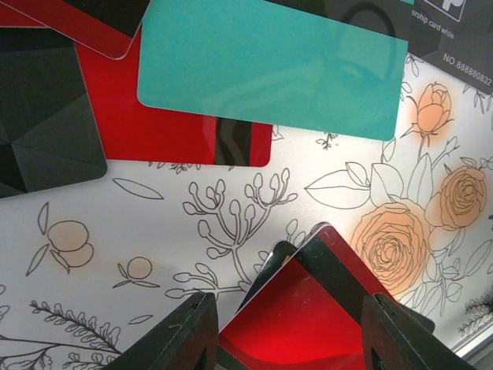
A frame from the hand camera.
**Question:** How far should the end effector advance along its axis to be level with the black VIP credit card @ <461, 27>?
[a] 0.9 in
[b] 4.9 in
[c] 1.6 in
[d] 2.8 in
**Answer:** d

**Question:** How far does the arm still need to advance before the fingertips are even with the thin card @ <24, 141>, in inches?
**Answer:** 0.3 in

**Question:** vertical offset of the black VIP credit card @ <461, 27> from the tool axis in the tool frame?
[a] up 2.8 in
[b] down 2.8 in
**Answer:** a

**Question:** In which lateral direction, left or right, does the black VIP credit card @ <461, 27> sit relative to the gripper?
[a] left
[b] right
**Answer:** b

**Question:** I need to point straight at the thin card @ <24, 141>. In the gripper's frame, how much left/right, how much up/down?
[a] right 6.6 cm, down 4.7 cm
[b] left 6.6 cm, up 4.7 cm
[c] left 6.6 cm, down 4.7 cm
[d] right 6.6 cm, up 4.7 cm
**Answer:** b

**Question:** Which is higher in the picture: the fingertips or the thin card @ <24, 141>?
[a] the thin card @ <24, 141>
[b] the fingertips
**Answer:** a

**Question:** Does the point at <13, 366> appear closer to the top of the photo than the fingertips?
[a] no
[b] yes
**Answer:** a

